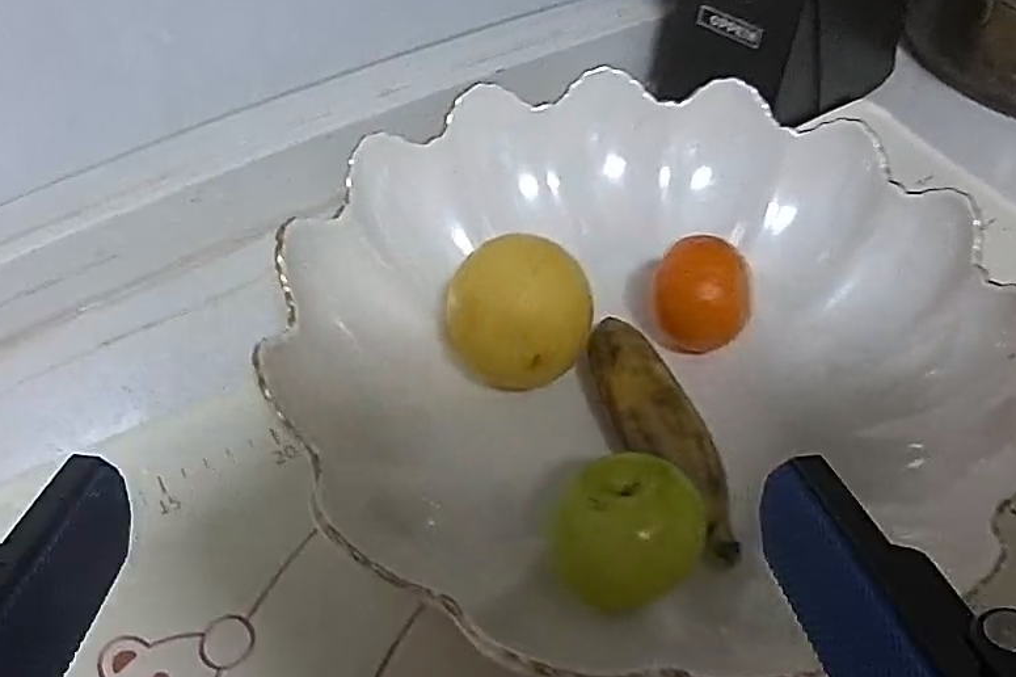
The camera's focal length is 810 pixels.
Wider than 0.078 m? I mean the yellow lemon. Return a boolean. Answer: false
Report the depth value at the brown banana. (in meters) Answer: Its depth is about 0.263 m.
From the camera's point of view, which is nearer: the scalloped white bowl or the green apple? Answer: The green apple is the nearer one.
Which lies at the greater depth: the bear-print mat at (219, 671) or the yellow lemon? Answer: The yellow lemon is the farther one.
